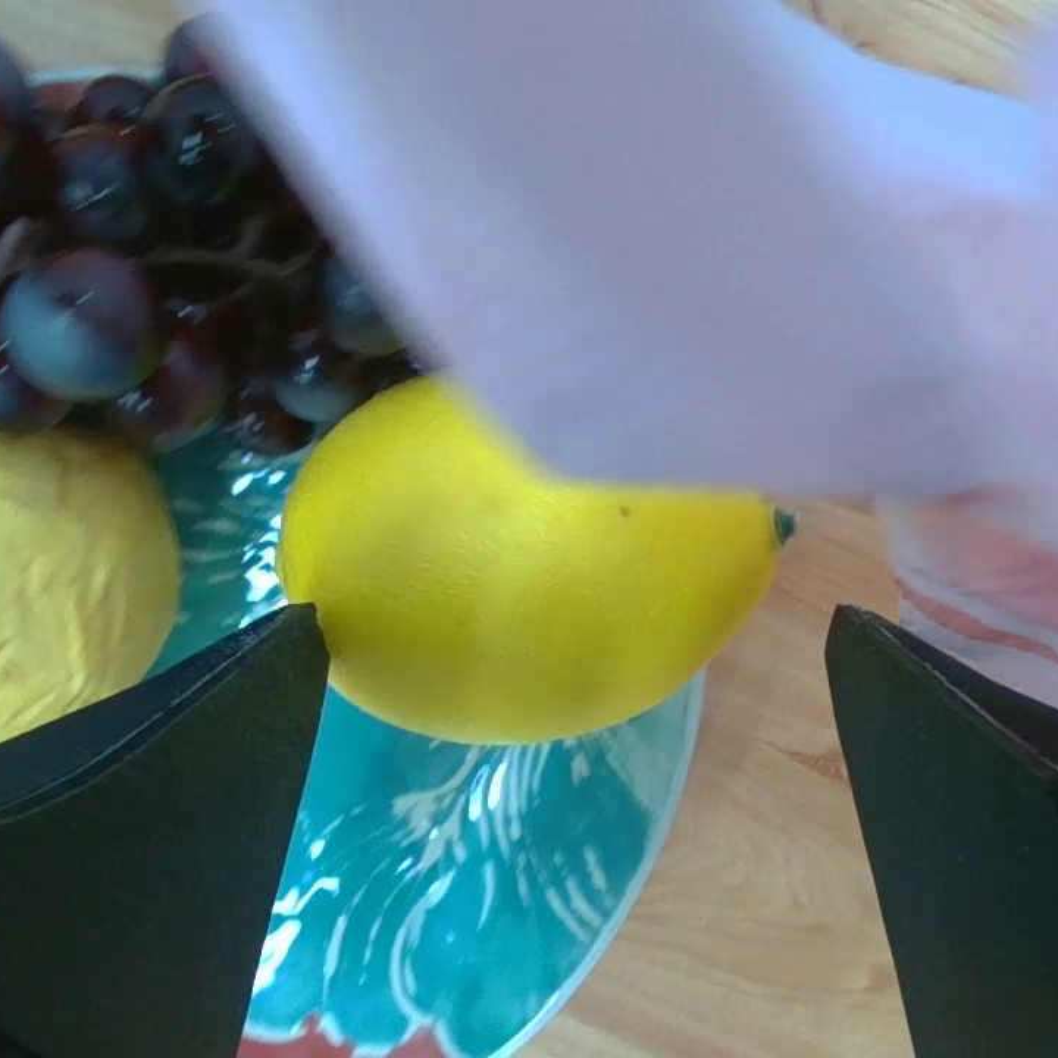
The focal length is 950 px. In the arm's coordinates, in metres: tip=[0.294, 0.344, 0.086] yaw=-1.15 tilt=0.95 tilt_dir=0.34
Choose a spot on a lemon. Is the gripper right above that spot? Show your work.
Lemon: at (515, 584)
Spot straight below the gripper: (577, 634)
Gap right in the image ≈ -0.010 m
Gap up in the image ≈ 0.009 m
Image right, in the arm's axes = (cos(yaw), sin(yaw)) = (cos(-1.15), sin(-1.15)) = (0.408, -0.913)
Image up, in the arm's axes = (-sin(yaw), cos(yaw)) = (0.913, 0.408)
Move = gap right * image right + gap up * image up = -0.010 * (0.408, -0.913) + 0.009 * (0.913, 0.408) = (0.004, 0.013) m
Goal = tip + move = (0.294, 0.344) + (0.004, 0.013) = (0.298, 0.357) m
Length of the move = sqrt(0.004^2 + 0.013^2) = 0.014 m
Lined up (within 0.02 m)? 0.014 < 0.02, so yes
